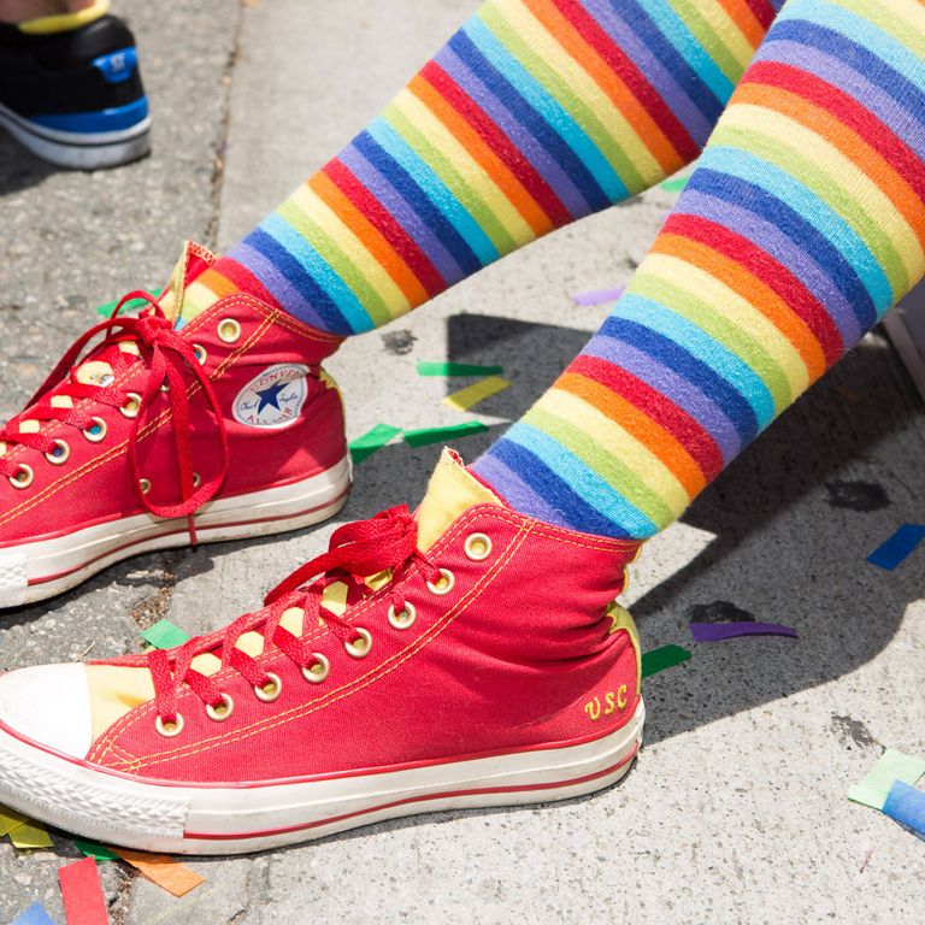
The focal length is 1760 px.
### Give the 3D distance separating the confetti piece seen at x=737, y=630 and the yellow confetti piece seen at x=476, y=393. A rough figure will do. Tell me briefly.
I get 0.22 m.

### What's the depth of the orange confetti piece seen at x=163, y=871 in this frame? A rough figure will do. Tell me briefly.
Maybe 0.69 m.

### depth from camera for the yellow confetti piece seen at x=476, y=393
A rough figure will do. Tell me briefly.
Maybe 0.97 m.

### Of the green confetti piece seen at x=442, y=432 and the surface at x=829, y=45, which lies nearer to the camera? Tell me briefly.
The surface at x=829, y=45 is in front.

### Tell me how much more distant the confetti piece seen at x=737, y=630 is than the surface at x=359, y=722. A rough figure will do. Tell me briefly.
The confetti piece seen at x=737, y=630 is farther by 0.12 m.

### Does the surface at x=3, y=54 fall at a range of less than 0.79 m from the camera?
no

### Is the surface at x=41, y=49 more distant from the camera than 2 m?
no

